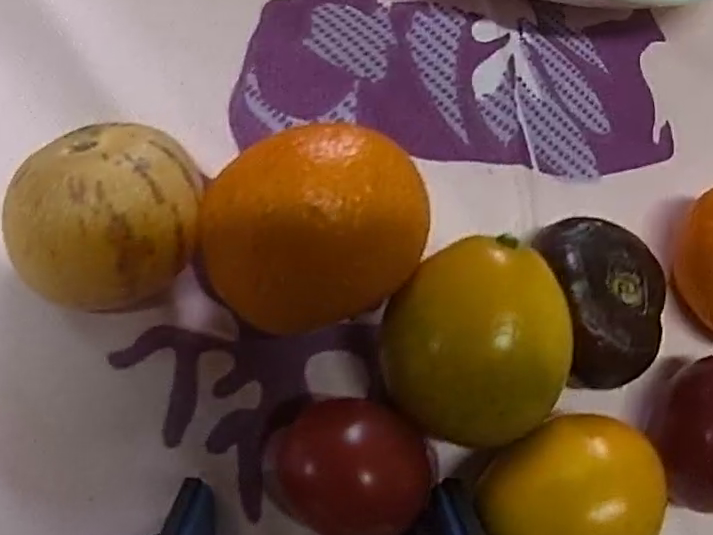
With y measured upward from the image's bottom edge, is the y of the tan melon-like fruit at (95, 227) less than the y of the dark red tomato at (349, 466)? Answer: No.
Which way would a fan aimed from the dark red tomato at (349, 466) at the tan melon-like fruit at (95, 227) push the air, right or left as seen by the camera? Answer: Left.
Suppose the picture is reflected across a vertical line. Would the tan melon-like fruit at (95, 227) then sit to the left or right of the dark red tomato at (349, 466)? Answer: Right.
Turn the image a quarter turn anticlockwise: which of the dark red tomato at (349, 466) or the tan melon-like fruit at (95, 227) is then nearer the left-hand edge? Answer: The tan melon-like fruit.
